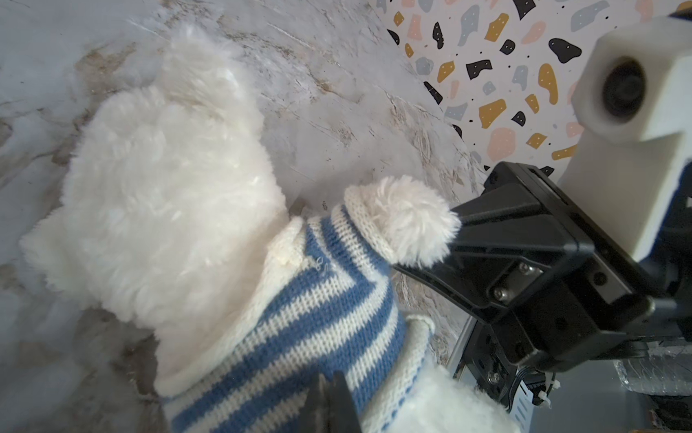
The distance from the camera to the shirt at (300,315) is 10.0 centimeters.
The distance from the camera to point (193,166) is 11.2 centimeters.
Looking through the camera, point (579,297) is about 13.8 centimeters away.
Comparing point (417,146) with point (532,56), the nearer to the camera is point (417,146).
